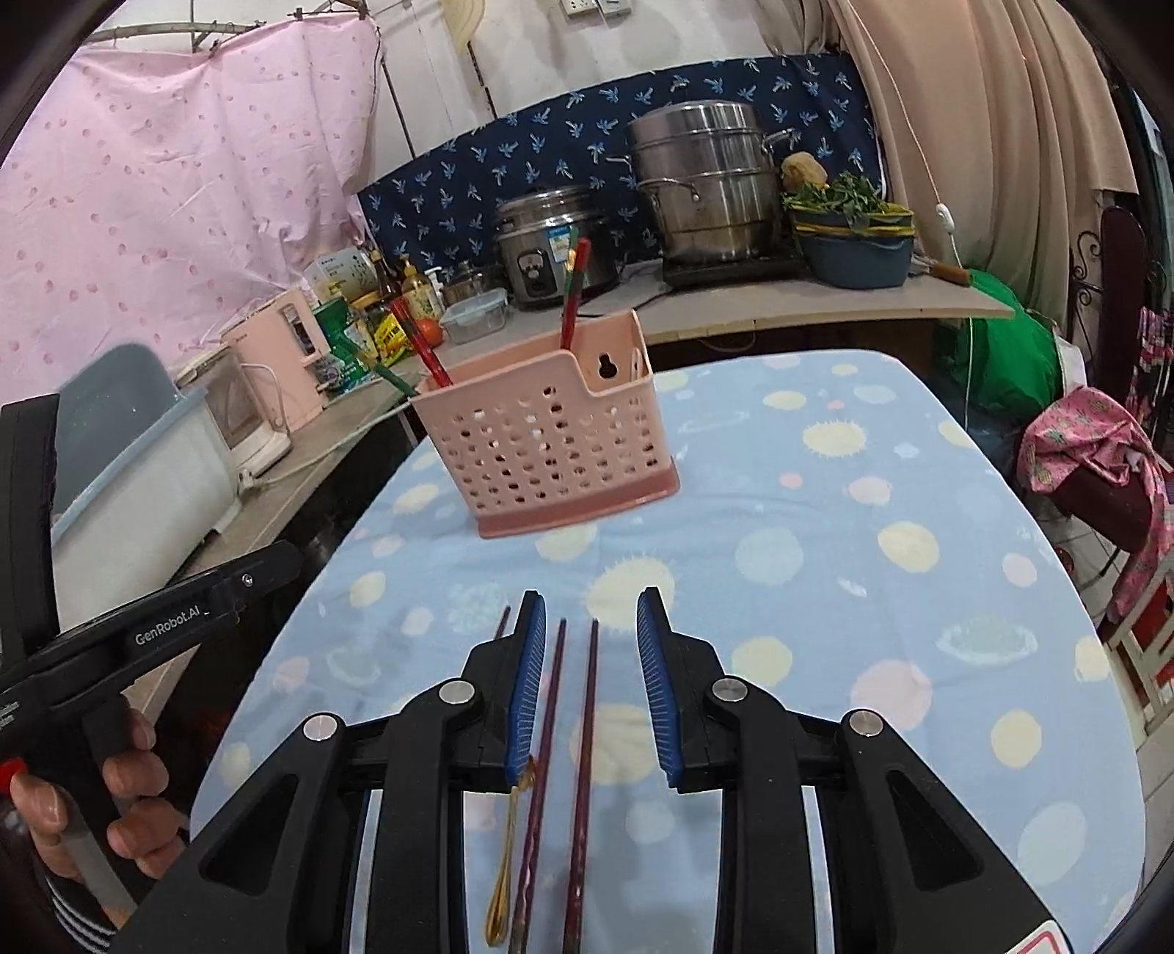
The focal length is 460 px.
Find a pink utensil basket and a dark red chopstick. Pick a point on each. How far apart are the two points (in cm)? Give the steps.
Pink utensil basket: pixel (544, 435), depth ≈ 34.1 cm
Dark red chopstick: pixel (580, 856), depth ≈ 17.0 cm
Difference across the image ≈ 22.3 cm
Depth difference = 34.1 - 17.0 = 17.1 cm
Distance = sqrt(difference across the image^2 + depth difference^2) = sqrt(22.3^2 + 17.1^2) = 28.1 cm
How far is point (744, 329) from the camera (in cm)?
60.2
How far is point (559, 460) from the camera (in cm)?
35.4
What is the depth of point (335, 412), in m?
0.702
